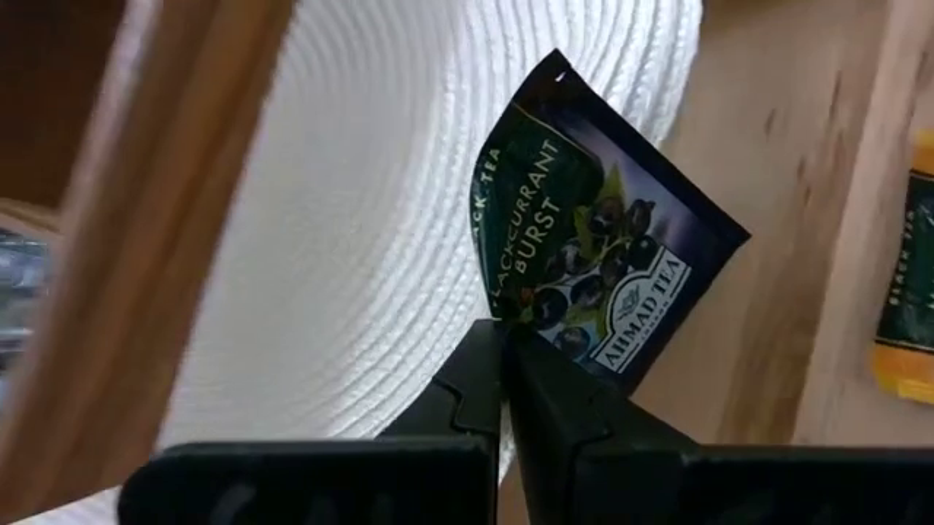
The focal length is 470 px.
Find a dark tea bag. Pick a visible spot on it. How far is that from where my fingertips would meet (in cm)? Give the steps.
Where the fingertips would meet: at (514, 348), depth ≈ 11.0 cm
Dark tea bag: at (607, 242), depth ≈ 10.5 cm
Ahead = object depth - fingertip depth = 10.5 - 11.0 = -0.5 cm
Right of the fingertips ≈ 2.0 cm
Down from the fingertips ≈ -2.4 cm
Distance = √(ahead² + right² + down²) = √((-0.5)² + 2.0² + (-2.4)²) = 3.2 cm
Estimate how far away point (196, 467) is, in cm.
3.4
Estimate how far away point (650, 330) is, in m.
0.11
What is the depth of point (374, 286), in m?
0.16
